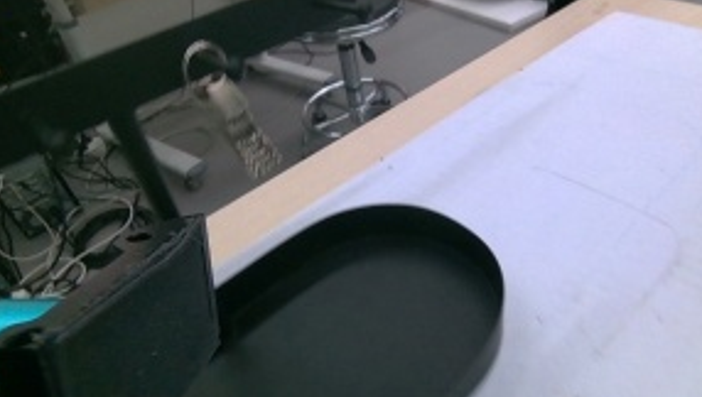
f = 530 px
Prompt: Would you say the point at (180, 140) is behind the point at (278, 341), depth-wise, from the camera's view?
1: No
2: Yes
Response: 2

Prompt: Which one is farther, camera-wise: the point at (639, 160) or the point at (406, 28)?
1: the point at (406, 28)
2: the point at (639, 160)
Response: 1

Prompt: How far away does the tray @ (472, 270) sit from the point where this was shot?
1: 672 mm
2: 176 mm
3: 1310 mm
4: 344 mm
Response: 4

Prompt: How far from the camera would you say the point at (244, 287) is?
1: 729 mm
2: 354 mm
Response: 2

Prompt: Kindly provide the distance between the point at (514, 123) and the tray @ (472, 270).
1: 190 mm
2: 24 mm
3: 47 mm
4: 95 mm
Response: 1

